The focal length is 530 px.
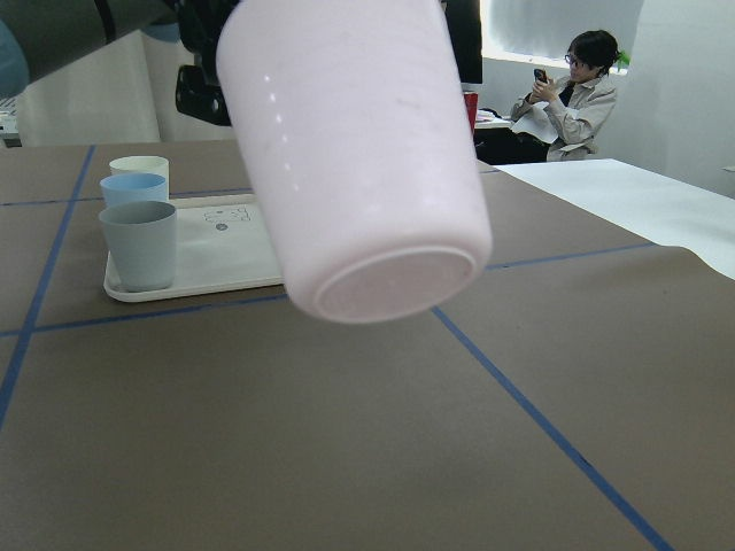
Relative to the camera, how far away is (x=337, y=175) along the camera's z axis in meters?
0.169

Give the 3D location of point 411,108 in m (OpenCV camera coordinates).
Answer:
(0.014, -0.054, 0.174)

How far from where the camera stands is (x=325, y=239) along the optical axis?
0.170m

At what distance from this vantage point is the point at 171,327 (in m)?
0.522

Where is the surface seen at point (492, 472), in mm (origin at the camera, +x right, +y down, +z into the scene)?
(86, 139, 371)

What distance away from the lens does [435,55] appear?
186 mm

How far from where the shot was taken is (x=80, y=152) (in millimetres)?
1108

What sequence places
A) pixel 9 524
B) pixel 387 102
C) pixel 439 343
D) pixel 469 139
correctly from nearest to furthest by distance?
pixel 387 102 → pixel 469 139 → pixel 9 524 → pixel 439 343

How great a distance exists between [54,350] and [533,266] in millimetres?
543

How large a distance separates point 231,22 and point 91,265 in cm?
53.6

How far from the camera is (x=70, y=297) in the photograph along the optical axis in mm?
565

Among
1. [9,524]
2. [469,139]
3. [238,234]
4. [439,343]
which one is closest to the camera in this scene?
[469,139]

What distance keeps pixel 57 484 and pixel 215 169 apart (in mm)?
776

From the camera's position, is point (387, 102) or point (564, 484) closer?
point (387, 102)

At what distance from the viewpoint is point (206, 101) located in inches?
12.05

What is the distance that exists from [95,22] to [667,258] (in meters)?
0.721

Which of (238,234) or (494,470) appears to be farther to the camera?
(238,234)

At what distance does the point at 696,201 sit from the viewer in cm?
131.5

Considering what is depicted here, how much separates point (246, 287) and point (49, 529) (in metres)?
0.316

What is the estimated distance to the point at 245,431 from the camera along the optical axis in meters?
0.398

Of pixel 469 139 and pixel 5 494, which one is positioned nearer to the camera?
pixel 469 139

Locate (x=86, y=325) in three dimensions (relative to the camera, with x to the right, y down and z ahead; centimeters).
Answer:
(-27.5, 5.0, 51.8)
